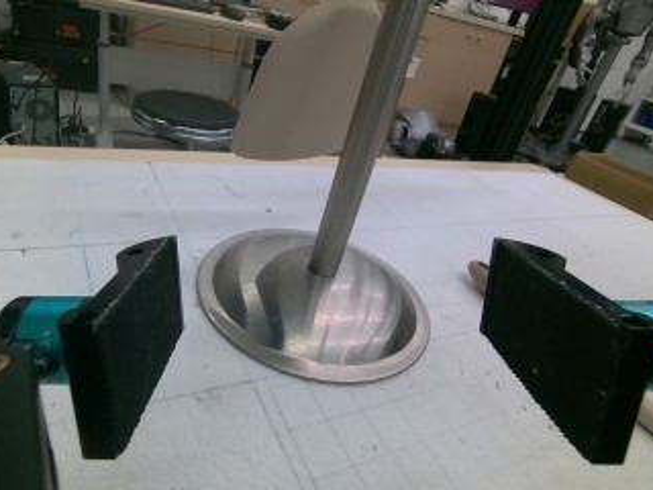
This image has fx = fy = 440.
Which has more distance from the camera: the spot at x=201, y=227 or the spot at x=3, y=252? the spot at x=201, y=227
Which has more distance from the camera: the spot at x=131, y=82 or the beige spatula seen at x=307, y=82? the spot at x=131, y=82
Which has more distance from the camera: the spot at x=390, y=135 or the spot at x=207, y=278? the spot at x=390, y=135
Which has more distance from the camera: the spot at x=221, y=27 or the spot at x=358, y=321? the spot at x=221, y=27
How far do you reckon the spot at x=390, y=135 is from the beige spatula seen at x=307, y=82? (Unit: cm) 243.7 centimetres
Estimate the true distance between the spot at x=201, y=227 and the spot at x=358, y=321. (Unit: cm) 13.7 centimetres
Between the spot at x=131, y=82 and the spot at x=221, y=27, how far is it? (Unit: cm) 57.1 centimetres
